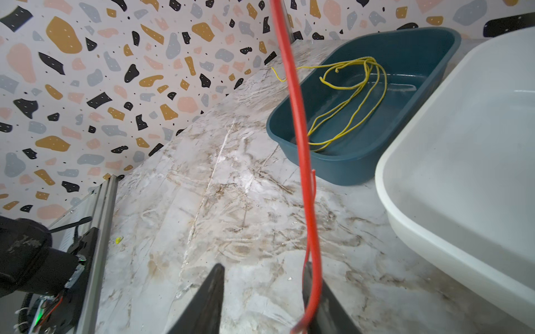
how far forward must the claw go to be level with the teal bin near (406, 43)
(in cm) Estimated 26.0 cm.
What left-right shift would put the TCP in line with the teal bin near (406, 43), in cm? Roughly 21.5 cm right for the teal bin near (406, 43).
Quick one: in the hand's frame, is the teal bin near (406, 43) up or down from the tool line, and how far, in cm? In gripper coordinates, the vertical correction needed to align with the teal bin near (406, 43) is 11.2 cm up.
